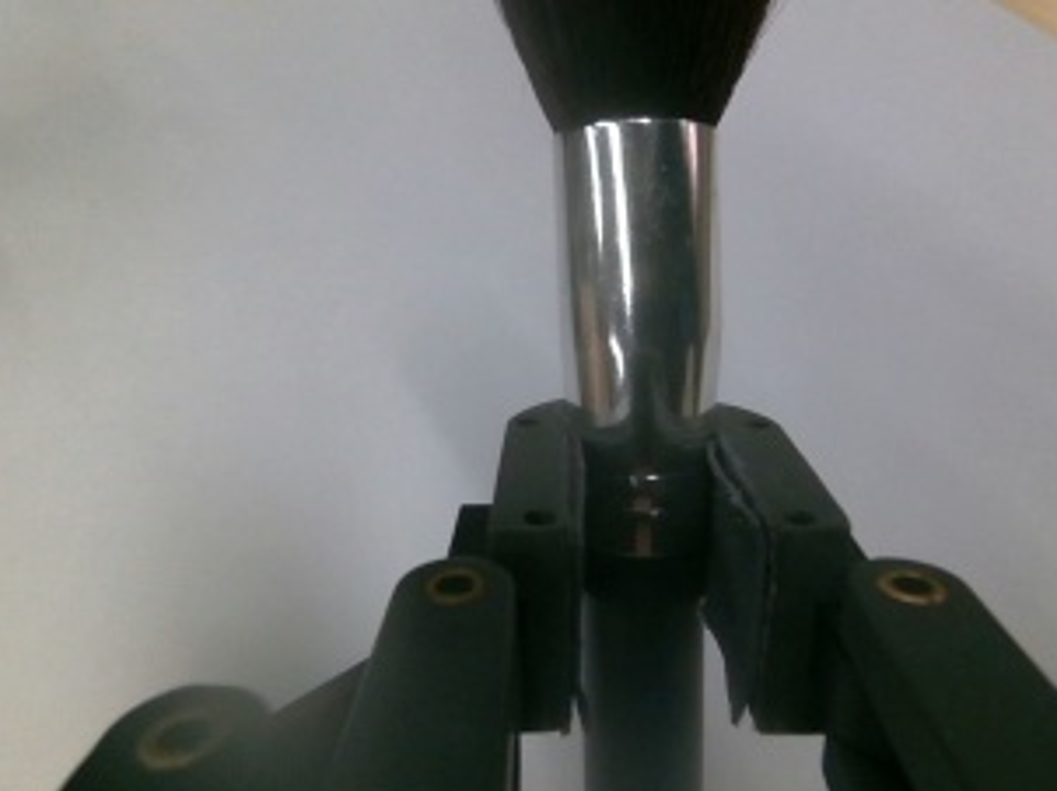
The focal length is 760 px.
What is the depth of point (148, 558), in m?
0.196
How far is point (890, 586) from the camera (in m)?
0.069
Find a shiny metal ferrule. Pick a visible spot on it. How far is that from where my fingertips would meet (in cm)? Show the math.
Where the fingertips would meet: pixel (629, 462), depth ≈ 11.2 cm
Shiny metal ferrule: pixel (635, 162), depth ≈ 7.1 cm
Ahead = object depth − fingertip depth = 7.1 − 11.2 = -4.1 cm
Right of the fingertips ≈ -0.3 cm
Down from the fingertips ≈ -3.1 cm
Distance = √(ahead² + right² + down²) = √((-4.1)² + (-0.3)² + (-3.1)²) = 5.1 cm
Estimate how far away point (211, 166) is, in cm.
26.7
